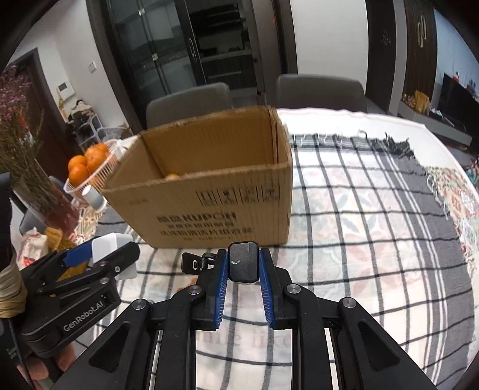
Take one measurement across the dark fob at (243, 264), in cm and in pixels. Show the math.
Physical size ≈ 2.6 cm
Opposite edges: (243, 242), (243, 283)
Size in the image = 283 − 242 = 41 px
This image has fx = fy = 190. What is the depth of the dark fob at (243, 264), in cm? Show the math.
Distance from the camera = focal length × physical size ÷ size in the image = 190 × 2.6 ÷ 41 = 12.0 cm
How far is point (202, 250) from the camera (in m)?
0.29
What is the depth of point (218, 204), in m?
0.19
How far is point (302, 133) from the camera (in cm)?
45.0
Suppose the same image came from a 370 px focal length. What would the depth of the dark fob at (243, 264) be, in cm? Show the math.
Distance from the camera = focal length × physical size ÷ size in the image = 370 × 2.6 ÷ 41 = 23.5 cm
